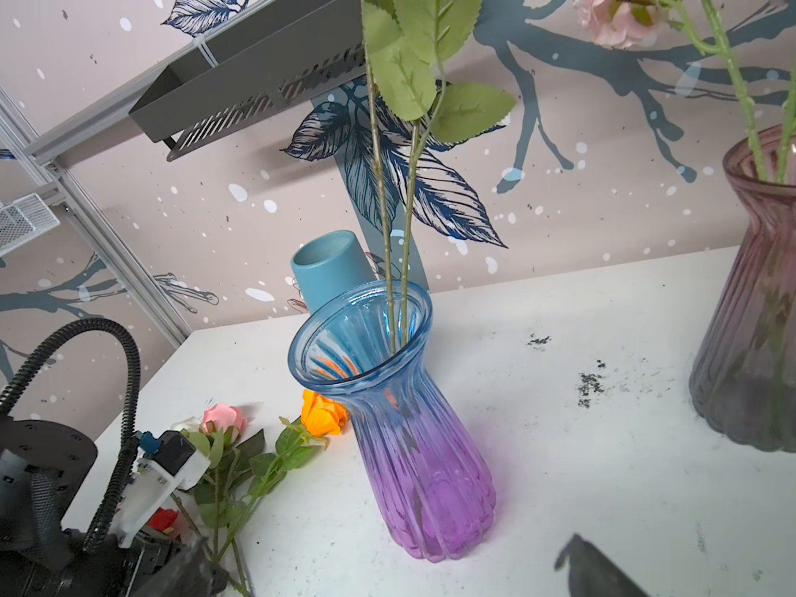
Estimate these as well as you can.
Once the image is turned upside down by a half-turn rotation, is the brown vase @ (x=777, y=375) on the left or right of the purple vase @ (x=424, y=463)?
Left

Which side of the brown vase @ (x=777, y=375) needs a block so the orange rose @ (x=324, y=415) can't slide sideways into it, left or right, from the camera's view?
Left

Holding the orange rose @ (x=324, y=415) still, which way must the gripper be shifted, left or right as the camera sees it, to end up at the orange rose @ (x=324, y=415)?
Left

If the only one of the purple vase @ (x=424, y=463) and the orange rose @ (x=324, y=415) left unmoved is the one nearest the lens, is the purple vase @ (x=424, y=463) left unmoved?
Yes

